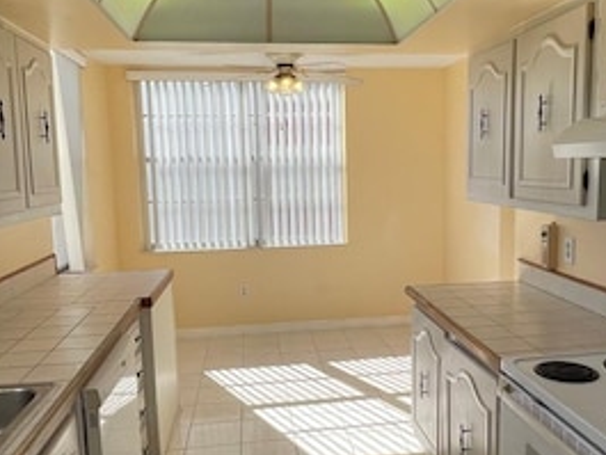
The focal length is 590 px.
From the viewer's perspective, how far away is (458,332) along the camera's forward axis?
232cm

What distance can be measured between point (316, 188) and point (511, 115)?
2687 mm

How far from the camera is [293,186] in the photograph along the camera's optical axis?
5.15 meters

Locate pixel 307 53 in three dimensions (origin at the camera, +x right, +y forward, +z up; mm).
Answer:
(55, 3806, 1108)

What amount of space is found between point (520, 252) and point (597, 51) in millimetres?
1426

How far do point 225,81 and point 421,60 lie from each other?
162cm

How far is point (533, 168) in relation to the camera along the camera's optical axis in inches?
94.5

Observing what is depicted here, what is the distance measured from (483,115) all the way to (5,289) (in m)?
2.51

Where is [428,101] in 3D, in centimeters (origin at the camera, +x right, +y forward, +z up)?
(113, 510, 109)

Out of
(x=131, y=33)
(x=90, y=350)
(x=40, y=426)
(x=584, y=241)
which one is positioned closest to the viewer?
(x=40, y=426)

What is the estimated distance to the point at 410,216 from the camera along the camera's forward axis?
17.2 ft

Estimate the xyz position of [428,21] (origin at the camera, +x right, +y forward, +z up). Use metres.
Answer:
(0.60, 2.71, 0.95)

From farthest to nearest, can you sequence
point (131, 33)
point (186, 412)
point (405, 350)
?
1. point (405, 350)
2. point (186, 412)
3. point (131, 33)

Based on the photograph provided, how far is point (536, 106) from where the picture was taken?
2.40m

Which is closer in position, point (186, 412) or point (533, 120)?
point (533, 120)

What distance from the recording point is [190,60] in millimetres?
4558

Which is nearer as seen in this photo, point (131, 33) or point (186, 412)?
point (131, 33)

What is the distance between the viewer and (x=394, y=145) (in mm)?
5144

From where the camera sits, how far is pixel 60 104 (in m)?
4.18

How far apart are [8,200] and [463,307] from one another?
76.7 inches

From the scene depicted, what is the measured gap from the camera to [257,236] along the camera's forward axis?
5173mm

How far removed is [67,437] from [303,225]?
355cm

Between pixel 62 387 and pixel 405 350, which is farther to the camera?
pixel 405 350
